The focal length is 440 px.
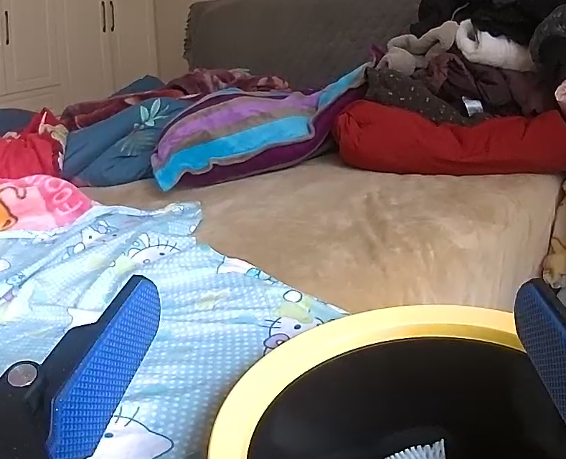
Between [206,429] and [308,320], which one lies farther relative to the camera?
[308,320]

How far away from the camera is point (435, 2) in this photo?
1004mm

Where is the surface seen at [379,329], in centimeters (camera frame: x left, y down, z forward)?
(-7.5, 8.2, 34.3)

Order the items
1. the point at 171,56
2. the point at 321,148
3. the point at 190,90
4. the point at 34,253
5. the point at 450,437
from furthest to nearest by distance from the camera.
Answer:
1. the point at 171,56
2. the point at 190,90
3. the point at 321,148
4. the point at 34,253
5. the point at 450,437

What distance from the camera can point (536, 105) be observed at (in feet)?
2.60

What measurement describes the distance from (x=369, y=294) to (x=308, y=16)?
1.60 metres

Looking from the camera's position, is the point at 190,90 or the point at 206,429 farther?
the point at 190,90

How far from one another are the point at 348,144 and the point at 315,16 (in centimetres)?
106.8

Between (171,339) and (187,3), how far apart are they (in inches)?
111.21

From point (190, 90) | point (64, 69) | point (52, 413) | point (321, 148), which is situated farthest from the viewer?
point (64, 69)

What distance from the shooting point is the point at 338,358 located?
1.095 feet

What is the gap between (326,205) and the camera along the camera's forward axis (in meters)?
0.73

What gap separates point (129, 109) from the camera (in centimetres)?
107.8

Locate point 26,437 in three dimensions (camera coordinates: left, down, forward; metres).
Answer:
(0.047, 0.040, 0.064)

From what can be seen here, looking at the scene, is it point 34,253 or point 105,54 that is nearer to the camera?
point 34,253

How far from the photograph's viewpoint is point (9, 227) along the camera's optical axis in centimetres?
68.8

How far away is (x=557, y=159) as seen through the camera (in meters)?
0.74

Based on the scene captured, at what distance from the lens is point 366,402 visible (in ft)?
1.16

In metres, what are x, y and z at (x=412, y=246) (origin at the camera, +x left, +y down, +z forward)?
(-0.164, 0.024, 0.550)

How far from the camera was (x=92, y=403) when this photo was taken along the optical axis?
0.09 metres

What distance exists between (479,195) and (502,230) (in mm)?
84

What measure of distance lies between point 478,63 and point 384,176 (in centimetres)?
34.3

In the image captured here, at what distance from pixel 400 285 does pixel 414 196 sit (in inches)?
10.72
